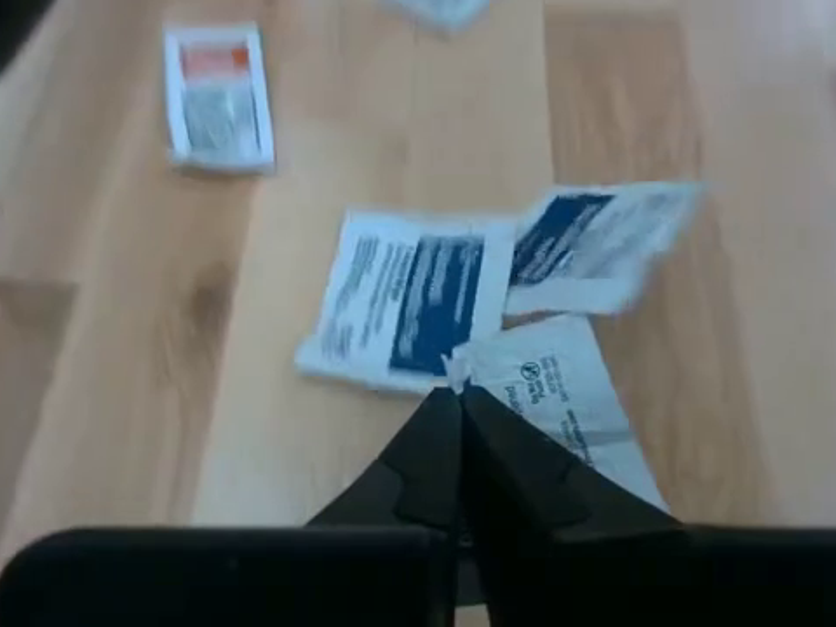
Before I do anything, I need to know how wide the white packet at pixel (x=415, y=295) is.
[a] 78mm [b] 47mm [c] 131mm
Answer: [b]
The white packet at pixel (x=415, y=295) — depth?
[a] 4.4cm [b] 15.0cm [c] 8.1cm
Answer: [b]
